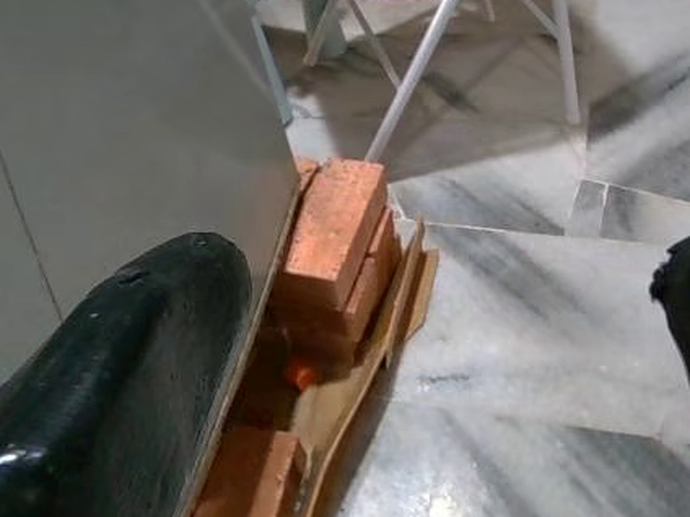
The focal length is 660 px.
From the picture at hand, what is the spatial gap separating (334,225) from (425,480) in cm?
33.4

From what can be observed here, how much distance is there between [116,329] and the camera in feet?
0.239

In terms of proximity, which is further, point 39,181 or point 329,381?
point 329,381

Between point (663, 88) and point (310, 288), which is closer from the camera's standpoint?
point (310, 288)

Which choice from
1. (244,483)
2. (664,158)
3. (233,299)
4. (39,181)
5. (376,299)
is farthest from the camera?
(664,158)

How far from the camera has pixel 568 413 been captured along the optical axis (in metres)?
0.842

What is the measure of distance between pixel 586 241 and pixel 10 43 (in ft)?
2.785

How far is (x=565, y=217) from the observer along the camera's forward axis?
104.3 centimetres

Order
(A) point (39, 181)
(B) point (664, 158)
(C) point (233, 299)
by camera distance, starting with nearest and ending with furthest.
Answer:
1. (C) point (233, 299)
2. (A) point (39, 181)
3. (B) point (664, 158)

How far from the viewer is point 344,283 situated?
816 millimetres

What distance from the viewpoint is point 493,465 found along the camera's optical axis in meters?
0.816

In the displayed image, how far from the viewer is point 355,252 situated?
0.840 metres

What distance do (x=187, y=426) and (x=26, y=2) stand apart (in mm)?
380

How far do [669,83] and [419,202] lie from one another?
22.61 inches

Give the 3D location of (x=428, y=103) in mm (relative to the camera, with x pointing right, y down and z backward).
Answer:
(163, -304, -1274)

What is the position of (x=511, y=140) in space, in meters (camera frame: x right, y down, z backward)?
(0.303, -0.215, -1.175)

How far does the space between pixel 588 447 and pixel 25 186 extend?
0.698 m

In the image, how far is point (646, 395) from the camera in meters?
0.840

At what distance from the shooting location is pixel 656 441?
80.4 centimetres

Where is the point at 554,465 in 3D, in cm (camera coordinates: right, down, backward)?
(25.7, 25.5, -80.6)

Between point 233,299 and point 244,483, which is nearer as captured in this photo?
point 233,299

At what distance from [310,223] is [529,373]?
356 millimetres

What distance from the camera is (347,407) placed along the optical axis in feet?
2.760
